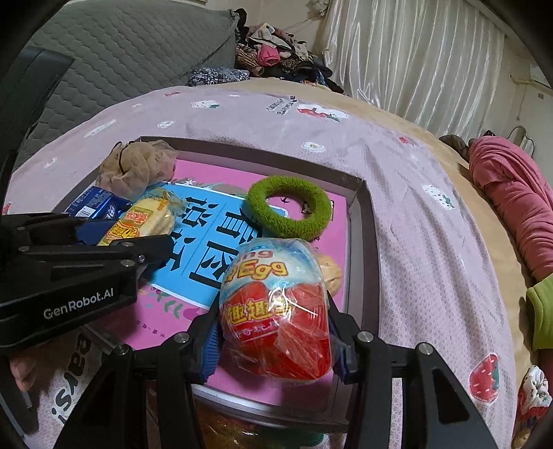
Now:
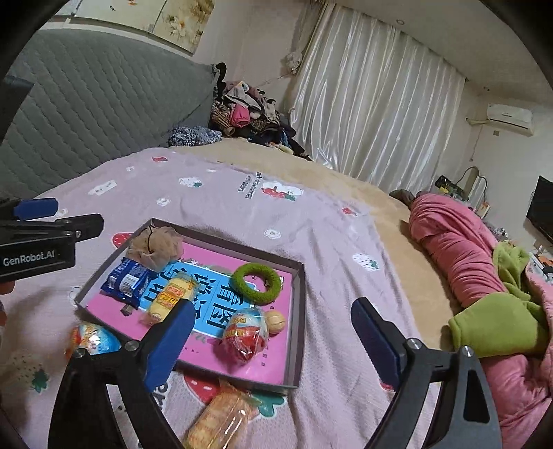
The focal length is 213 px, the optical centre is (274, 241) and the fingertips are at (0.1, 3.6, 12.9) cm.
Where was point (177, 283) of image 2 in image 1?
[142, 205]
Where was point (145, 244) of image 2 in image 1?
[117, 163]
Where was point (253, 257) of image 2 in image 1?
[284, 170]
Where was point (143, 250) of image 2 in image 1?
[115, 172]
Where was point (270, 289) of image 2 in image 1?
[311, 216]
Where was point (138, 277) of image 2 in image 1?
[95, 207]
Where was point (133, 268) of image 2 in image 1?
[94, 197]
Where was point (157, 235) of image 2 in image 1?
[133, 147]
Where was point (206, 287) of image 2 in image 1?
[201, 216]
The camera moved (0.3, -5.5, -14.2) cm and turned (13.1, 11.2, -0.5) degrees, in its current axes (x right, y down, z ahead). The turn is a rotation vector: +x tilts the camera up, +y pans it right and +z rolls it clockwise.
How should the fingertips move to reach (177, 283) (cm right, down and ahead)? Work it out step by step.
In image 1: (142, 205)
Lens distortion: large, but it has little effect on this depth
Without the rotation = (142, 205) rotated by (-13.1, -11.2, 0.5) degrees = (78, 251)
Disparity in x = 78 - 177 = -99 px
Pixels from centre = 78 - 274 = -196 px
Depth = (focal length * move right - pixels from centre * move ahead) / disparity = (213 * 0.3 - (-196) * (-14.2)) / (-99) = (63.9 - 2783.2) / (-99) = -2719.3 / (-99) = 27.5 cm
Right of the camera ≈ -13.8 cm
Down from the camera ≈ 6.0 cm
Offset = (right, down, depth) - fingertips = (-13.8, 6.0, 27.5) - (0.1, 3.6, 12.9) = (-13.9, 2.4, 14.6) cm
Between the fingers? no
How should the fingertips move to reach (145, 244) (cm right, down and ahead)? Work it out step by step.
In image 1: (117, 163)
Lens distortion: too large to triangulate
Depth ≈ 29.3 cm
Right of the camera ≈ -20.5 cm
Down from the camera ≈ 0.5 cm
Offset = (right, down, depth) - fingertips = (-20.5, 0.5, 29.3) - (0.1, 3.6, 12.9) = (-20.6, -3.1, 16.4) cm
Between the fingers? no
